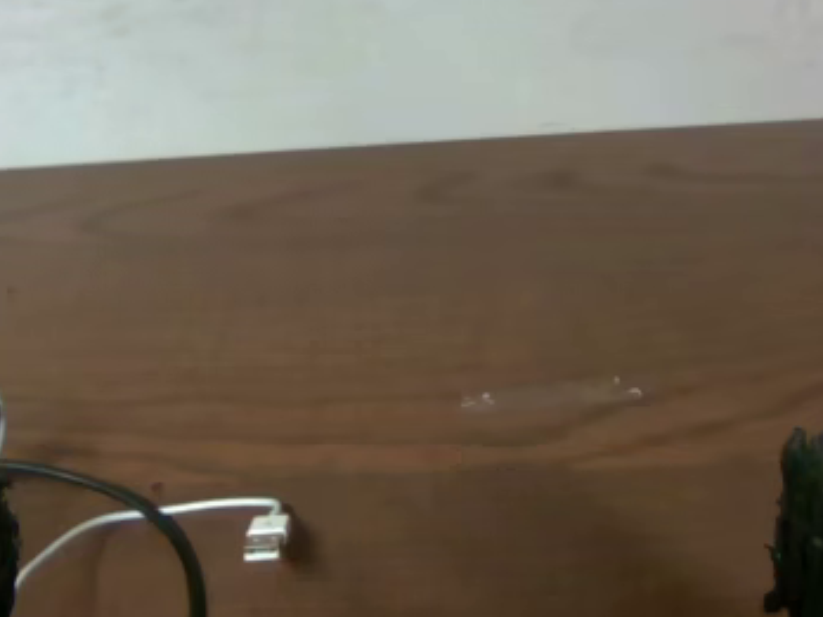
Laterally, the small plug at column 268, row 535 lies away from the gripper tips by 4.4 cm left.
The remaining forward travel before the fingers are even with the small plug at column 268, row 535 is 15.7 cm.
